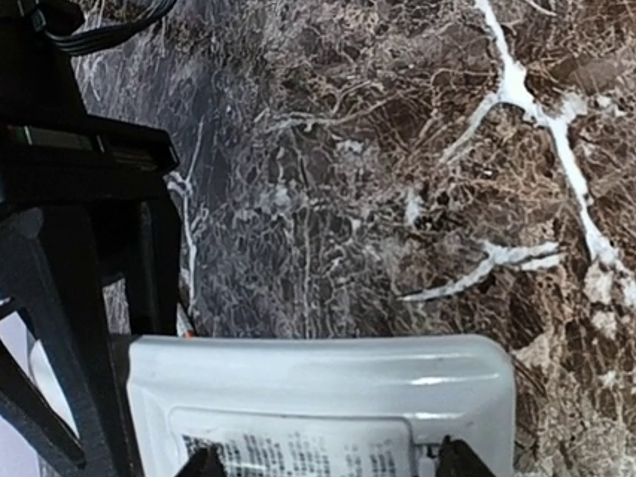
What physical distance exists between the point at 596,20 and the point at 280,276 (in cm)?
19.2

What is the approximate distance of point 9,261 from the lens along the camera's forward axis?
3.88 inches

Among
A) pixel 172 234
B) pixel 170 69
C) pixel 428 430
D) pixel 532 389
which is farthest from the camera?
pixel 170 69

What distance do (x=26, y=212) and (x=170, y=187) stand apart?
0.250 metres

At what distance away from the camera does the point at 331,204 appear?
0.807 ft

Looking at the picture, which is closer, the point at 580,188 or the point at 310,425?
the point at 310,425

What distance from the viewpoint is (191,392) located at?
0.371 feet

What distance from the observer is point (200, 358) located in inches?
4.52

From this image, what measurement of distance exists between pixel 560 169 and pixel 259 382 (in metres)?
0.134

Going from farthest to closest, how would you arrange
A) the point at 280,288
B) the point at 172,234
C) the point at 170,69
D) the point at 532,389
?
the point at 170,69, the point at 280,288, the point at 532,389, the point at 172,234

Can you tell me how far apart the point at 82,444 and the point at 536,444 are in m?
0.155

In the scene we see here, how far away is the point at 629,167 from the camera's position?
15.6cm

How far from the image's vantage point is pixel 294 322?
0.841 feet

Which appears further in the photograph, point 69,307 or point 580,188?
point 580,188

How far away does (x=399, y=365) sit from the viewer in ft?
0.337

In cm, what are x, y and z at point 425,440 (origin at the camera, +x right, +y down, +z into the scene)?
(2.2, 4.2, 9.9)

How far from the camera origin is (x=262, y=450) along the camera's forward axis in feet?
0.352

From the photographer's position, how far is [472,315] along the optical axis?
194 millimetres

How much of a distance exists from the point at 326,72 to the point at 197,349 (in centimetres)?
18.0

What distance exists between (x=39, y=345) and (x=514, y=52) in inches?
7.83

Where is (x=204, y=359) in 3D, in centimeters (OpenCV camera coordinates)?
(-2.6, 2.8, 11.5)

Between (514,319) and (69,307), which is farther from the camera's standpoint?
(514,319)

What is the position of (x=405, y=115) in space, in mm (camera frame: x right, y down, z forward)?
(39, -54, 221)
